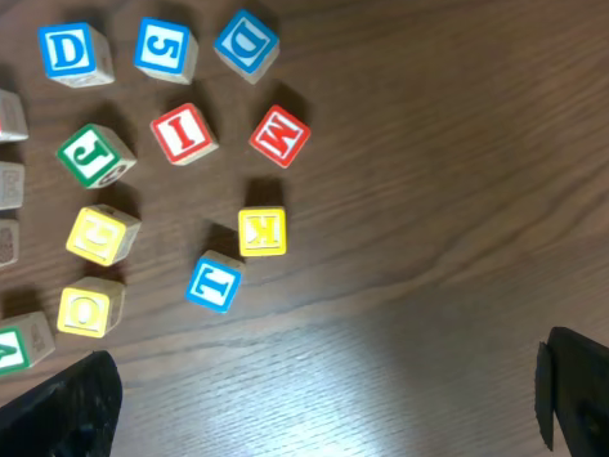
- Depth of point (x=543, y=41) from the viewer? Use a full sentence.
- The z-distance from the camera to point (x=543, y=41) is 30.0 centimetres.
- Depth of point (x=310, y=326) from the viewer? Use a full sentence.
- The z-distance from the camera to point (x=310, y=326) is 31.7 centimetres.
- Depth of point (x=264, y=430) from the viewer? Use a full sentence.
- The z-distance from the camera to point (x=264, y=430) is 32.5 centimetres.
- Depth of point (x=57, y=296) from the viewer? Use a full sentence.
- The z-distance from the camera to point (x=57, y=296) is 30.5 centimetres.
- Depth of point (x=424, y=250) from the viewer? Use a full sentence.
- The z-distance from the camera to point (x=424, y=250) is 31.4 centimetres.
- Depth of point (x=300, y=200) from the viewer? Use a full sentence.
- The z-distance from the camera to point (x=300, y=200) is 30.5 centimetres.
